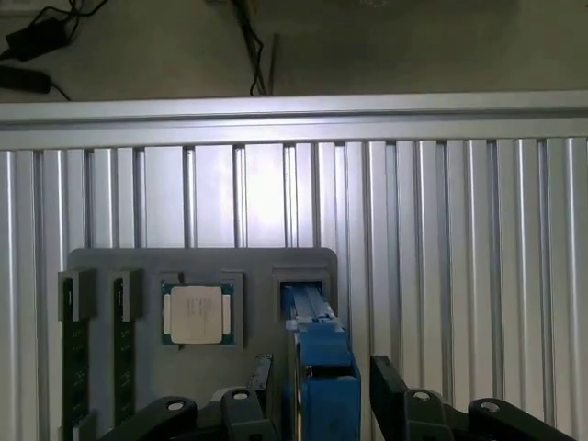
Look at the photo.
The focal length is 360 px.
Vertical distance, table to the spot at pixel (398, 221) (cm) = 0.0
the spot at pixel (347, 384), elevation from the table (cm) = 16.2
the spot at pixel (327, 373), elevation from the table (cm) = 16.1
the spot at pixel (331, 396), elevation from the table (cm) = 16.1
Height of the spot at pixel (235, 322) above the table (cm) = 1.7
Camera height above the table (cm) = 28.2
